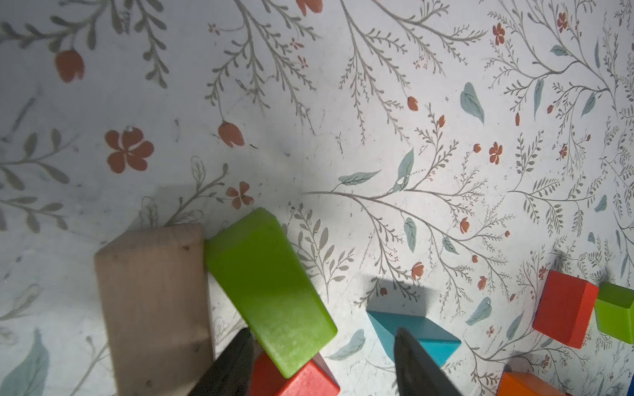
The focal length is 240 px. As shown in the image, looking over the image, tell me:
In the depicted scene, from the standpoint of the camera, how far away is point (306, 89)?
12.1cm

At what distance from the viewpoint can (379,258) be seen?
150mm

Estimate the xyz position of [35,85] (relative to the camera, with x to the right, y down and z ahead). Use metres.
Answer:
(-0.094, -0.035, 0.083)

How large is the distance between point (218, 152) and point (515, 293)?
0.901ft

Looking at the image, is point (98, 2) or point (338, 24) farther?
point (338, 24)

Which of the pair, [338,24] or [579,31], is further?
[579,31]

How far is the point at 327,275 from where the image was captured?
136mm

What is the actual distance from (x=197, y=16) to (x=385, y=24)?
0.097 meters

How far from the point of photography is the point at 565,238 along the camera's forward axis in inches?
9.78

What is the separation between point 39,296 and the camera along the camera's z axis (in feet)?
0.292

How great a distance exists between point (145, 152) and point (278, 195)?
56mm

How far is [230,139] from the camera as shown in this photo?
10.9 centimetres

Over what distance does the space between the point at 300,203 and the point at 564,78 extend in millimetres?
272

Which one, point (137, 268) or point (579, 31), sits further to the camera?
point (579, 31)

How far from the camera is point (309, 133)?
0.407 feet

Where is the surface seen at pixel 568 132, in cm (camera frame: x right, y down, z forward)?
(24.4, -5.9, 23.0)

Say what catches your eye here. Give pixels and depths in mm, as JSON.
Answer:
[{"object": "tan brick", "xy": [152, 307], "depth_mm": 79}, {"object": "leaning green brick", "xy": [267, 285], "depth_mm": 94}]

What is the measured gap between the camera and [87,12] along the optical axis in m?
0.087
